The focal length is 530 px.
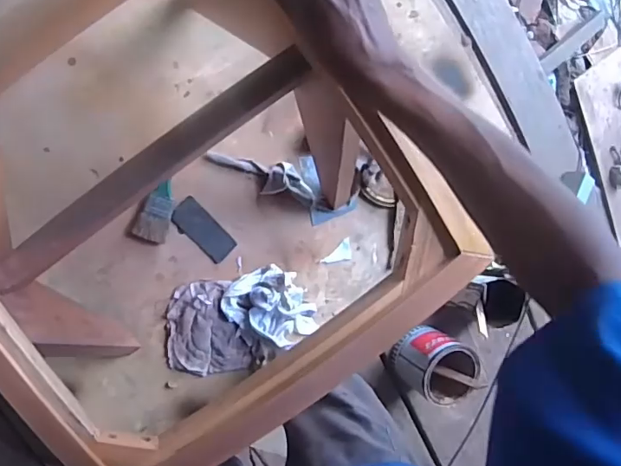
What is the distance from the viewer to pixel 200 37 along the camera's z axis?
883 millimetres

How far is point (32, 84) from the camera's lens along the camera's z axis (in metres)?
0.832

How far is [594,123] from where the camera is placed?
5.836ft

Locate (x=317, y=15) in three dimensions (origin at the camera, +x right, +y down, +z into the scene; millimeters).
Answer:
(10, -174, 405)

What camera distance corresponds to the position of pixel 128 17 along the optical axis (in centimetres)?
85.0

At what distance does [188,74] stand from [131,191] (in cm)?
42.6

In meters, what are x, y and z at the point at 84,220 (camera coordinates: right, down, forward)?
(-0.240, -0.012, 0.533)

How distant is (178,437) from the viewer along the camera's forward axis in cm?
49.4

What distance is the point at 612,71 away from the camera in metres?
1.832

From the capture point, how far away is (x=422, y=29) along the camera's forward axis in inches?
38.41

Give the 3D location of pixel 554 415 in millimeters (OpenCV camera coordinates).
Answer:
(140, 101, 264)

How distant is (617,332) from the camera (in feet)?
0.915

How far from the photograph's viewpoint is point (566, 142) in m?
1.574
